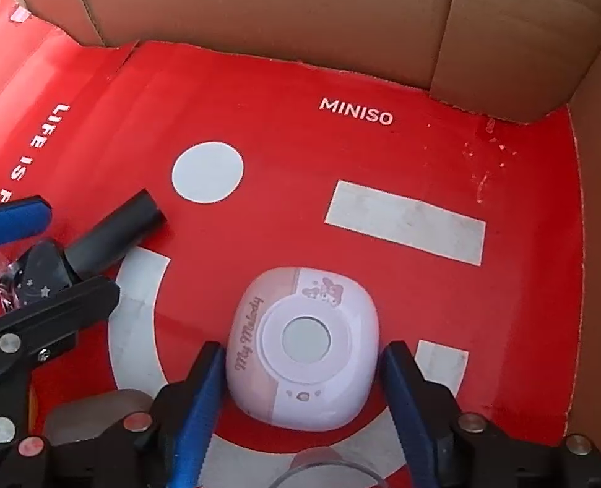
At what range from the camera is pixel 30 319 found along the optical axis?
0.295 feet

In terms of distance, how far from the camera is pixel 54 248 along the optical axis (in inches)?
4.83

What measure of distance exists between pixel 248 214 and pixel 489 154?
0.112 meters

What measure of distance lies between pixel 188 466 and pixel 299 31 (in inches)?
7.12

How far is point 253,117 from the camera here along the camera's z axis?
17.0cm

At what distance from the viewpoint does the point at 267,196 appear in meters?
0.154

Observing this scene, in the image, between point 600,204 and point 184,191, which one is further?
point 184,191

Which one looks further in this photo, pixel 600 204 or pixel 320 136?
pixel 320 136

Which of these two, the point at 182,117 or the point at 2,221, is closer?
the point at 2,221

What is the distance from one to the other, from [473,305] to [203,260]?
0.104 m

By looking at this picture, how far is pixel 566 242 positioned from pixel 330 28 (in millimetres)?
138

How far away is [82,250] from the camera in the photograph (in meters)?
0.124

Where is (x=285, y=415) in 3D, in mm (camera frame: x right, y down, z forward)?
(-4, 47, 96)

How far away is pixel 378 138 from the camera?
0.534 ft

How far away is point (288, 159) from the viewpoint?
6.34 inches

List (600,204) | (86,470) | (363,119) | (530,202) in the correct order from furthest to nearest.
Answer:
(363,119) > (530,202) > (600,204) > (86,470)

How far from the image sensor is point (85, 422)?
0.100 meters

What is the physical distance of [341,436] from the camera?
0.114 meters

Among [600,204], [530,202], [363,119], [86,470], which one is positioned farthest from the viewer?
[363,119]

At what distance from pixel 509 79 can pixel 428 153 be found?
0.177 feet

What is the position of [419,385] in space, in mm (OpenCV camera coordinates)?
(30, 36, 89)

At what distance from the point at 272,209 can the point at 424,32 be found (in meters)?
0.102

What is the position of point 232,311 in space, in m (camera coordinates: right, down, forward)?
(-0.025, 0.024, 0.134)
